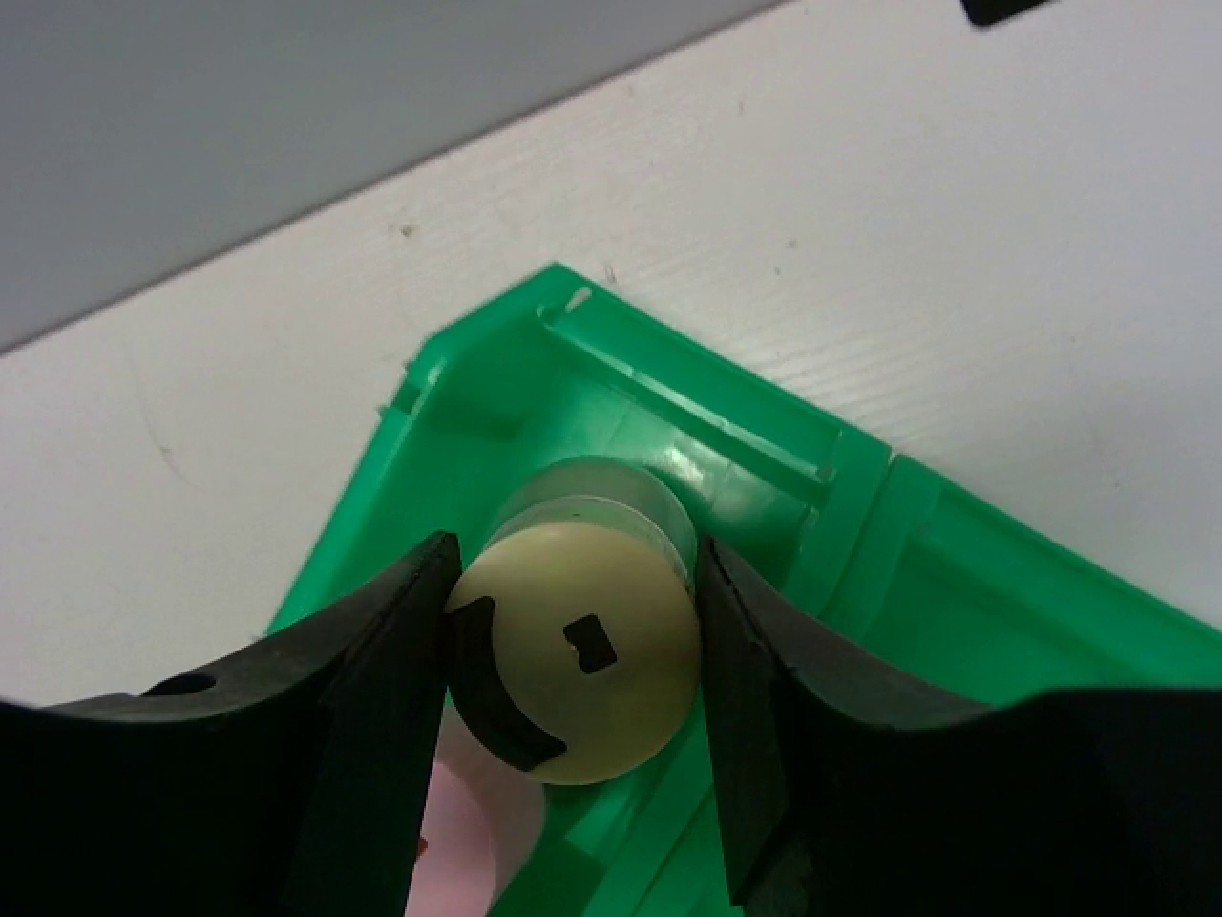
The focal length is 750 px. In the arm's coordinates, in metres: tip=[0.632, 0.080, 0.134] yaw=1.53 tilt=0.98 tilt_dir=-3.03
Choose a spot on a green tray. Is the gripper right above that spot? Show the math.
Green tray: at (554, 373)
Where the gripper would land: (579, 553)
Gap right in the picture ≈ -0.037 m
Gap up in the picture ≈ 0.059 m
Picture right, in the arm's axes = (cos(yaw), sin(yaw)) = (cos(1.53), sin(1.53)) = (0.041, 0.999)
Picture up, in the arm's axes = (-sin(yaw), cos(yaw)) = (-0.999, 0.041)
Move = gap right × picture right + gap up × picture up = -0.037 × (0.041, 0.999) + 0.059 × (-0.999, 0.041) = (-0.060, -0.035) m
Goal = tip + move = (0.632, 0.080) + (-0.060, -0.035) = (0.572, 0.045) m
Length of the move = √((-0.060)² + (-0.035)²) = 0.069 m
Lined up (within 0.02 m)? 0.069 ≥ 0.02, so no
